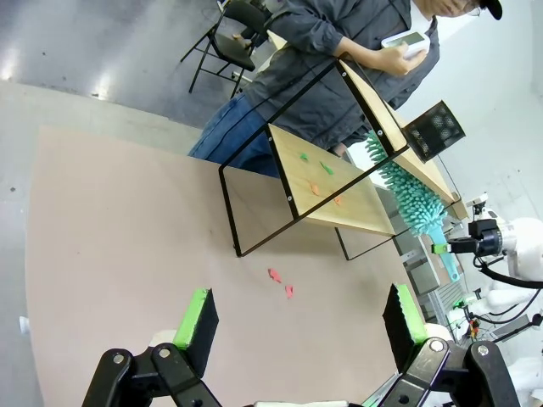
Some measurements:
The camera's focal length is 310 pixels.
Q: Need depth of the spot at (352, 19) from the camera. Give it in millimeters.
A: Depth: 603 millimeters.
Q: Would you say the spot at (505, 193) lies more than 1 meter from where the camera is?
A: Yes.
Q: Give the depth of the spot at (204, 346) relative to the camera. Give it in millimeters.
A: It's about 117 millimeters away.
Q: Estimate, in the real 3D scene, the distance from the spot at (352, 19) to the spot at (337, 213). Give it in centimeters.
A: Roughly 46.8 centimeters.
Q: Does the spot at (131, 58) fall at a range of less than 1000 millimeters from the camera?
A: No.
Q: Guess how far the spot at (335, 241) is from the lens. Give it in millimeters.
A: The spot at (335, 241) sits about 868 millimeters away.
